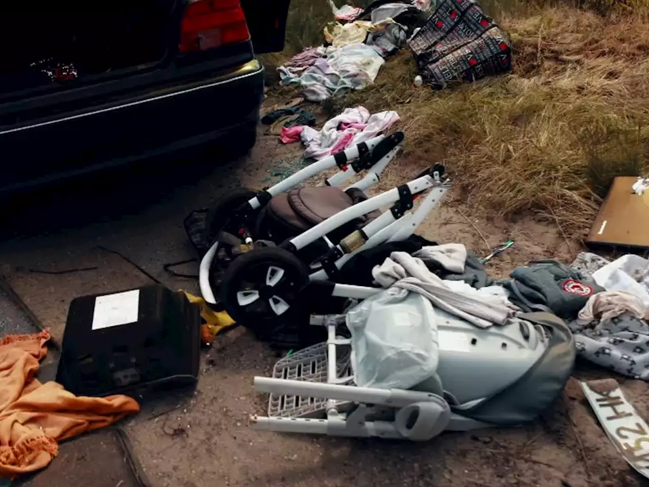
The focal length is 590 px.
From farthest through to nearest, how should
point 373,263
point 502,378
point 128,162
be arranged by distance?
point 128,162 → point 373,263 → point 502,378

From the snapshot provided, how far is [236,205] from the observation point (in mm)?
3206

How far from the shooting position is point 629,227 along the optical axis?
3.08 meters

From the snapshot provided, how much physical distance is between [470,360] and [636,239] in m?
1.45

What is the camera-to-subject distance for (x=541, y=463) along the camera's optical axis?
2.11 meters

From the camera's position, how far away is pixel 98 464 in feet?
7.36

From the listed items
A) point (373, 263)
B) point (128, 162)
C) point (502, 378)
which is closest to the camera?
point (502, 378)

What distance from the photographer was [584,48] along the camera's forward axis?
5114mm

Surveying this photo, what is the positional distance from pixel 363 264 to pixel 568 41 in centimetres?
369

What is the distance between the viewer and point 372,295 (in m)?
2.56

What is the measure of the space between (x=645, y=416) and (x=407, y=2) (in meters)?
5.31

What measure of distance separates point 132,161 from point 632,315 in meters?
2.57

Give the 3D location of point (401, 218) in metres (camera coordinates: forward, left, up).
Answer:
(2.74, -0.36, 0.12)

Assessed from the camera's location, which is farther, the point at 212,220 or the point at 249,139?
the point at 249,139

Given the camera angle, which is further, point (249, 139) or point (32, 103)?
point (249, 139)

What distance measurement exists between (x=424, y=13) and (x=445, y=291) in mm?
4494

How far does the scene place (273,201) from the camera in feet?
9.73

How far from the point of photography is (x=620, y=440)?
2131mm

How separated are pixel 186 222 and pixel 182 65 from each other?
33.9 inches

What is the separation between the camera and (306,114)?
5.00 meters

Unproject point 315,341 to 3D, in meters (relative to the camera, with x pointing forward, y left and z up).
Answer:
(2.68, 0.04, -0.45)

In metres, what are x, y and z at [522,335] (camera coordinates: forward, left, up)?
(2.27, -0.76, -0.35)

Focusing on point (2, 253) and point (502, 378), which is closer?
point (502, 378)
